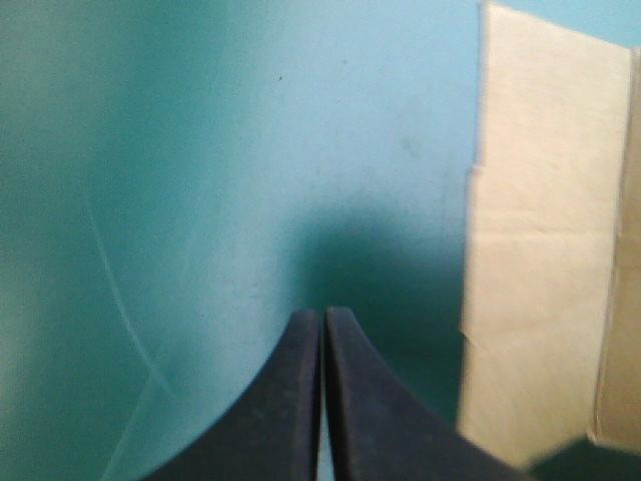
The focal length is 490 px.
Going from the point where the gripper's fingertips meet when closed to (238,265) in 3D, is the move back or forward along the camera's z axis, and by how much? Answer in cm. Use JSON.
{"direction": "forward", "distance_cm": 17.1}

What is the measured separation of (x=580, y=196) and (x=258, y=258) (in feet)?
0.832

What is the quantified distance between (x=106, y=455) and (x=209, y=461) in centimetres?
22.3

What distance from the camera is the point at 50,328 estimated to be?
0.831 feet

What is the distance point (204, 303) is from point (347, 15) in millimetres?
223

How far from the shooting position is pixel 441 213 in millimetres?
341

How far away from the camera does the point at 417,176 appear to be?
342 millimetres

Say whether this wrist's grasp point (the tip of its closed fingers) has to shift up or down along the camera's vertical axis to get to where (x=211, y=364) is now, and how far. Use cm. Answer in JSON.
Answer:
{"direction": "down", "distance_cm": 5.0}

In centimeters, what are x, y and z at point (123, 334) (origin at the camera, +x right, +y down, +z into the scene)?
(-10.2, 6.2, 26.3)

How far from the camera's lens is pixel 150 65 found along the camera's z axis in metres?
0.305

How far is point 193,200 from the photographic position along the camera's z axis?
29.2 cm

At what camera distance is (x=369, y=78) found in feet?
1.144

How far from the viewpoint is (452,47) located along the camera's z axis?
1.237ft

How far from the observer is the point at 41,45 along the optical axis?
0.288 meters

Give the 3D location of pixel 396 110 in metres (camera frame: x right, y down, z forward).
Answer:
(0.056, -0.074, 0.350)

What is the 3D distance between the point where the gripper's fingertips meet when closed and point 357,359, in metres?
0.030

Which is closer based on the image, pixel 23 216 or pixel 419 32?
pixel 23 216

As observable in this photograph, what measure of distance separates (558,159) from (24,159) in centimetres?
36.1

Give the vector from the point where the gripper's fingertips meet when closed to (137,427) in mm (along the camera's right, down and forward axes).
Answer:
(-92, 76, 134)

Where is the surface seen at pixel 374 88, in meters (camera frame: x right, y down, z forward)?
(0.040, -0.090, 0.348)

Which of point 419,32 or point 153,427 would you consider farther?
point 419,32

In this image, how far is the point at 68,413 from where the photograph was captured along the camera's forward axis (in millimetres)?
246
